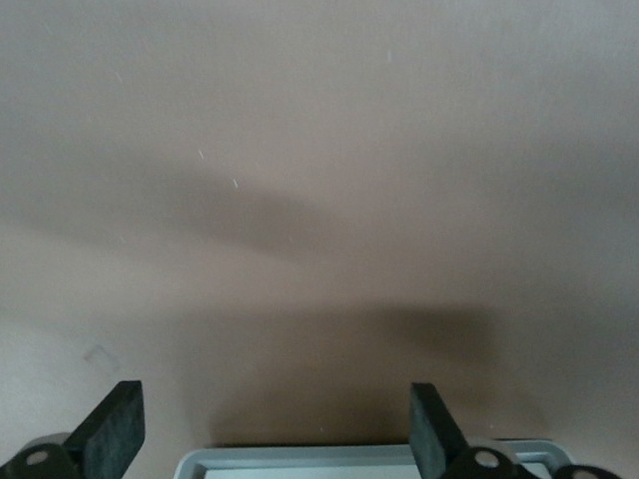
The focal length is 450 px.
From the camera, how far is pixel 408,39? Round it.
0.23 m
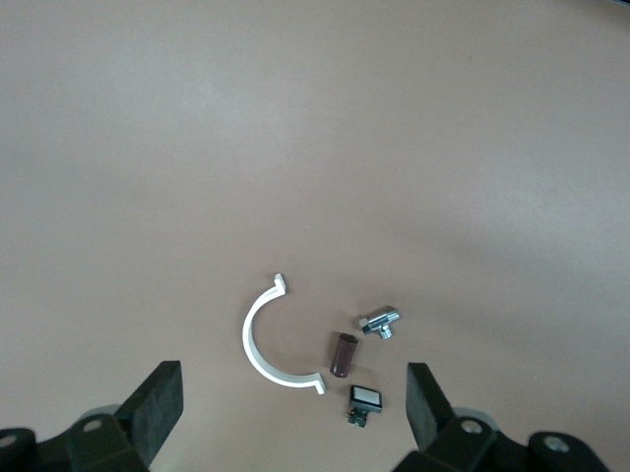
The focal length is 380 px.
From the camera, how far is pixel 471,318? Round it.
0.58 m
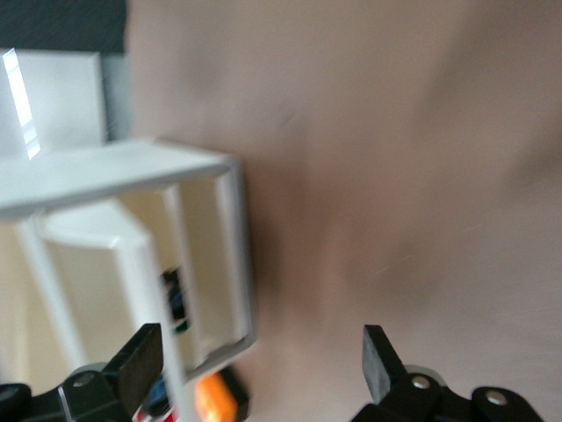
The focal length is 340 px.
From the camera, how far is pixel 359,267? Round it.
0.30 m
